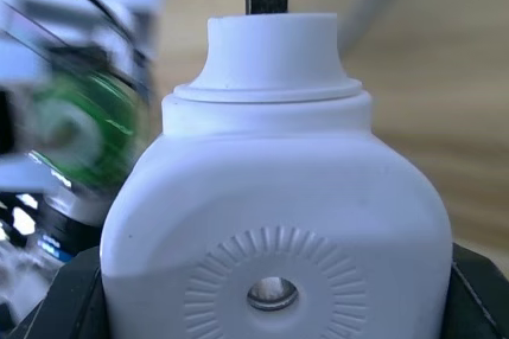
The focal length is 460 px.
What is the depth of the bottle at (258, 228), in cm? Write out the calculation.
True size ≈ 5.5 cm
Endpoints: (103, 228), (450, 228)
Apparent size = 450 − 103 = 347 px
Depth = focal length × true size / apparent size = 460 × 5.5 / 347 = 7.3 cm
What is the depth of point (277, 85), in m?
0.070
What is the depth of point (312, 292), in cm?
7.5
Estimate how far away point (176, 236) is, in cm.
7.1
